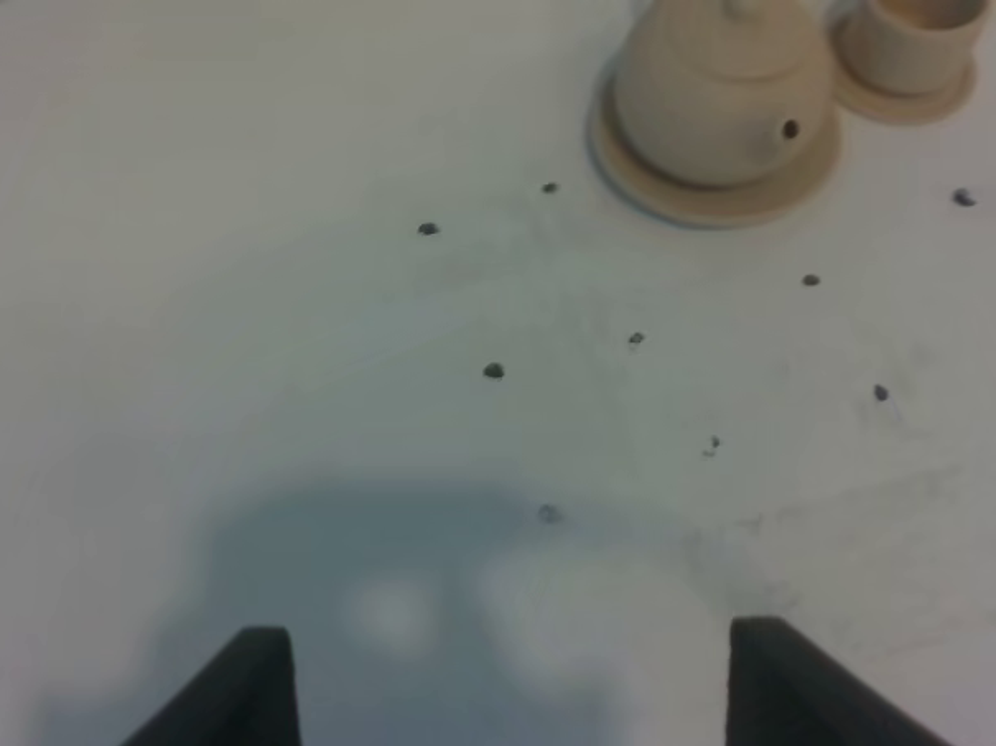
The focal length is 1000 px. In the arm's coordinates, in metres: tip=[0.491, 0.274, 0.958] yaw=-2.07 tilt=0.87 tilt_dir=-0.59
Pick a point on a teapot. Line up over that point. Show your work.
Teapot: pixel (716, 91)
Where the gripper would land: below the picture
Error right in the picture ≈ 0.106 m
Error up in the picture ≈ 0.246 m
Picture right, in the arm's axes = (cos(yaw), sin(yaw)) = (cos(-2.07), sin(-2.07)) = (-0.479, -0.878)
Picture up, in the arm's axes = (-sin(yaw), cos(yaw)) = (0.878, -0.479)
Move = error right * picture right + error up * picture up = 0.106 * (-0.479, -0.878) + 0.246 * (0.878, -0.479) = (0.165, -0.211) m
New position = tip + move = (0.491, 0.274) + (0.165, -0.211) = (0.656, 0.063) m
Length of the move = sqrt(0.165^2 + (-0.211)^2) = 0.268 m
Lined up before moving (within 0.02 m)? 0.268 >= 0.02, so no
